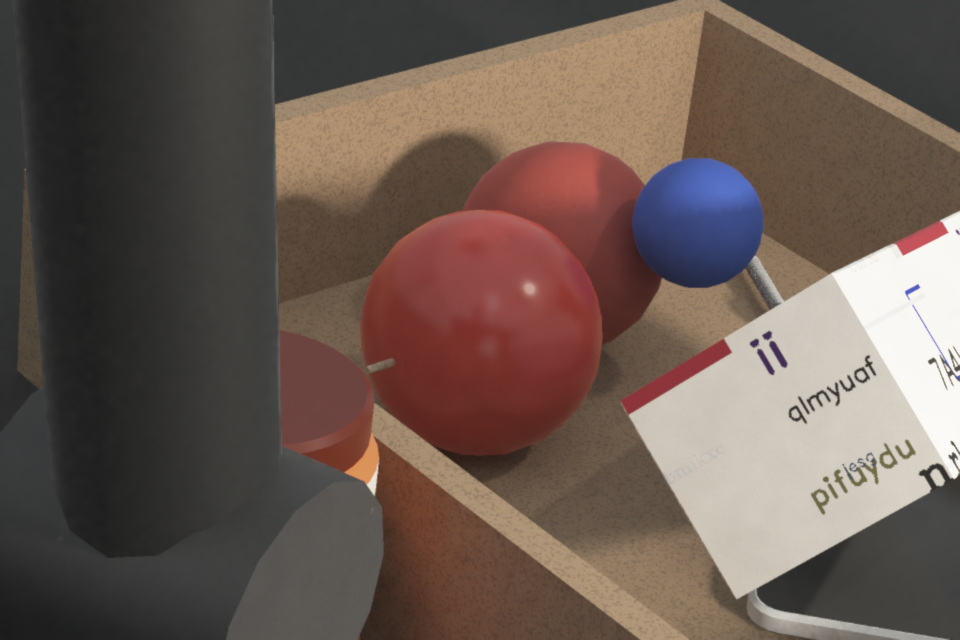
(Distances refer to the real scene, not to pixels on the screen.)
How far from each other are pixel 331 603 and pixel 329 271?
1.525 feet

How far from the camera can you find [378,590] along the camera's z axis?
0.867 metres

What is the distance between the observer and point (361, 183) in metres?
1.050

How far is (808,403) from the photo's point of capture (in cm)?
83.6

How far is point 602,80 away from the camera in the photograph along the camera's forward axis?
110.8 centimetres

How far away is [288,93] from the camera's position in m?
1.200

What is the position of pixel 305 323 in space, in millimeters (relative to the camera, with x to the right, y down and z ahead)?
(-60, 1, 1041)

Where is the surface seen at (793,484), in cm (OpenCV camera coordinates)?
(8.7, 4.6, 84.2)

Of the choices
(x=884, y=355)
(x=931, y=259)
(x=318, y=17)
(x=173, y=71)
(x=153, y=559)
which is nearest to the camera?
(x=173, y=71)

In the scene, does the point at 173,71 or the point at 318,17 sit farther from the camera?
the point at 318,17

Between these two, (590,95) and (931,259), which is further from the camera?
(590,95)

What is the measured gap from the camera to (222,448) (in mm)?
563

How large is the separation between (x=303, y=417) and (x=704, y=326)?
297 mm

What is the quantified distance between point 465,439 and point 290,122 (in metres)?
0.135

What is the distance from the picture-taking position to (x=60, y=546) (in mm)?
581

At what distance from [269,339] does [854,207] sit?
1.839ft

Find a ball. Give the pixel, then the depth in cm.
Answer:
[698,223], 97.4 cm

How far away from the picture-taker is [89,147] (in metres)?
0.519
